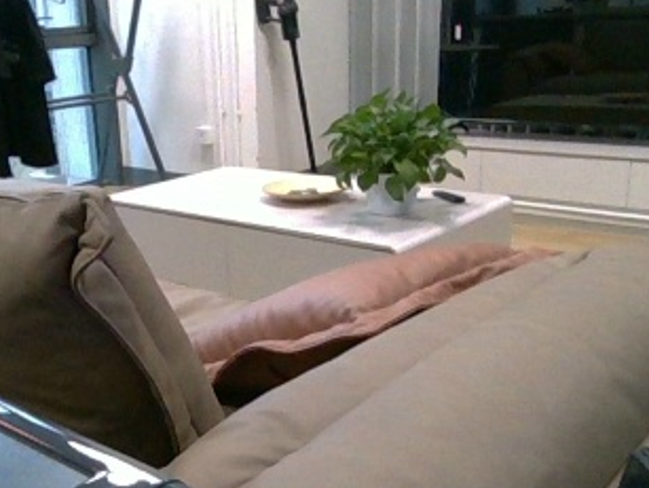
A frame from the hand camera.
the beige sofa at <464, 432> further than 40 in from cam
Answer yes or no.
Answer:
no
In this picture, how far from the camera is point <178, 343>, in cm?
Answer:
78.6
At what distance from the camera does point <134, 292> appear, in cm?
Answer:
71.1
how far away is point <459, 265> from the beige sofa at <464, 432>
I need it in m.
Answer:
0.597
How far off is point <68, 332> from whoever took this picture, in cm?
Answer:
68.1
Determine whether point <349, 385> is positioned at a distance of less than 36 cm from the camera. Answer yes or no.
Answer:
no
